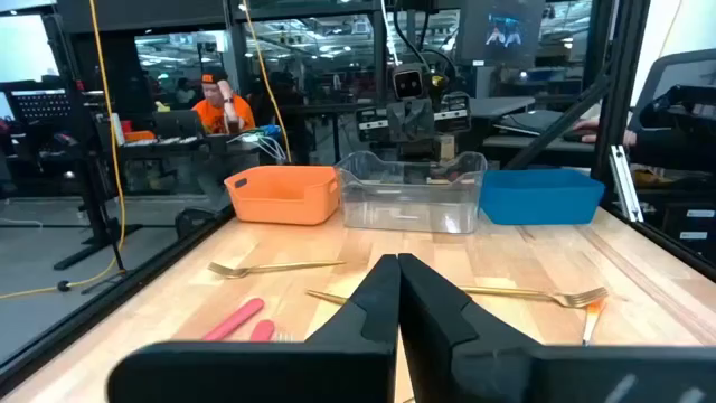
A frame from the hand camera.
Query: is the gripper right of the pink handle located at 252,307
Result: yep
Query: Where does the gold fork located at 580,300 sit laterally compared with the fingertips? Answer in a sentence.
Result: I need to move sideways to line up with the gold fork located at 580,300, and the move is 9.2 inches right.
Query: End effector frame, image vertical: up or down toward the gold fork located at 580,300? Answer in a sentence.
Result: For the fingers to point right at the gold fork located at 580,300, the wrist-cam view says move down.
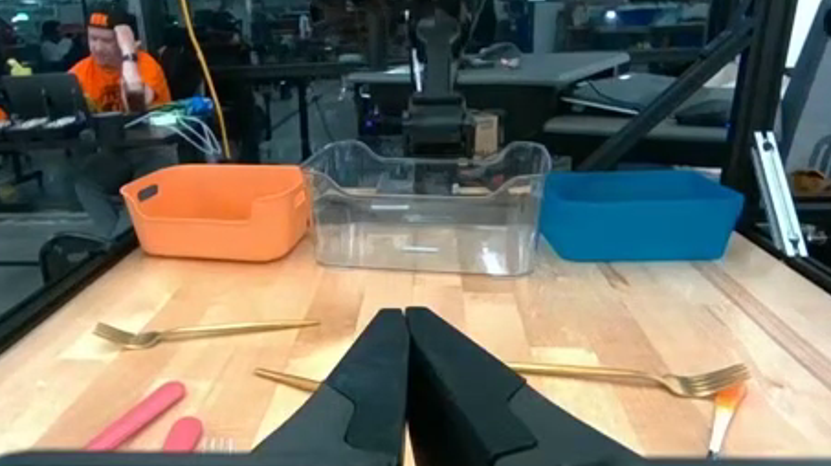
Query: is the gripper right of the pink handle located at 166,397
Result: yep
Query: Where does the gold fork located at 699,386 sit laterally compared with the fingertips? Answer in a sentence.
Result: I need to move sideways to line up with the gold fork located at 699,386, and the move is 9.1 inches right.
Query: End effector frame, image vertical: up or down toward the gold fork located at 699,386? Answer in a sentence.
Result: For the fingers to point right at the gold fork located at 699,386, the wrist-cam view says move down.
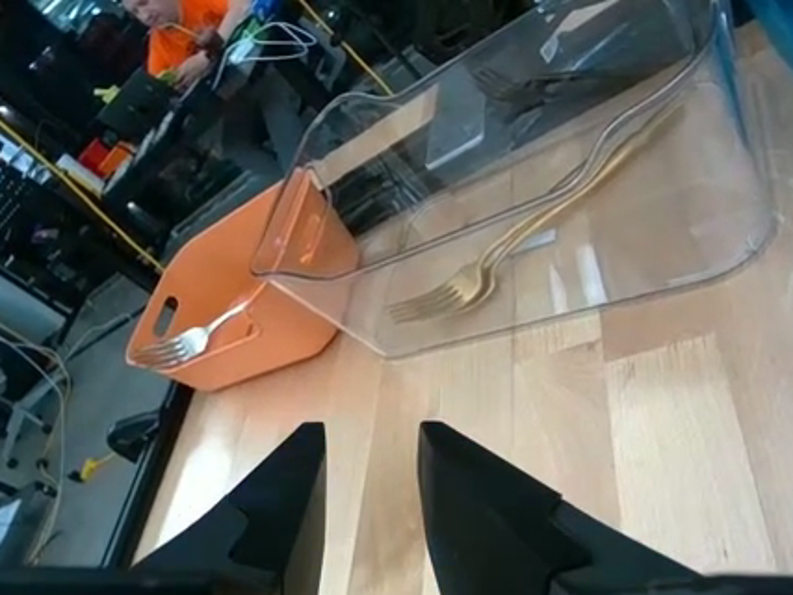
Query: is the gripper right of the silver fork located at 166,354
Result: yep
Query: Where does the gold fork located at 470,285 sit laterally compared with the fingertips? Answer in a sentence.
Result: I need to move sideways to line up with the gold fork located at 470,285, and the move is 3.0 inches right.
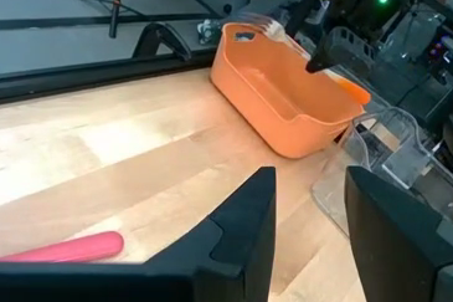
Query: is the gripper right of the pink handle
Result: yep
